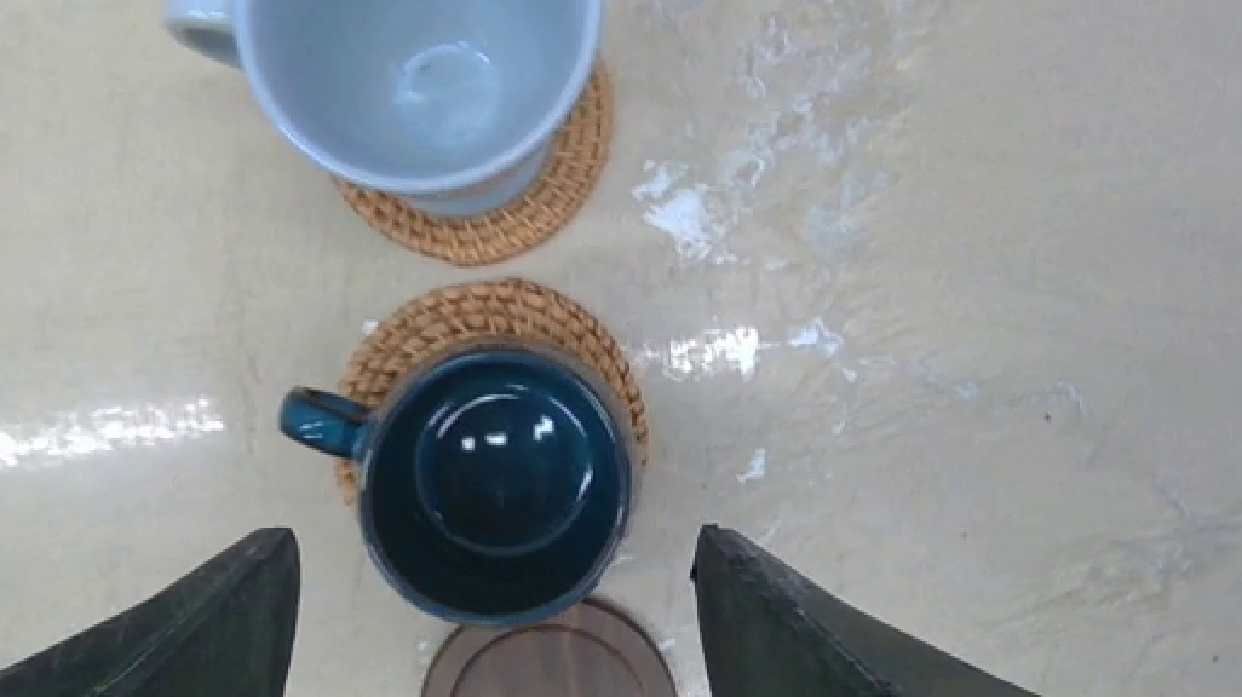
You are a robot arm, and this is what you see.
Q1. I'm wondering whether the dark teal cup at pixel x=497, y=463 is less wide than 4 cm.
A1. no

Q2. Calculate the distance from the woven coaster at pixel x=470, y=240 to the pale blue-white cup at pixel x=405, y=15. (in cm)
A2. 7.6 cm

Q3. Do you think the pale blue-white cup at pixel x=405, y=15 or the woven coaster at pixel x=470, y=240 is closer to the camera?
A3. the pale blue-white cup

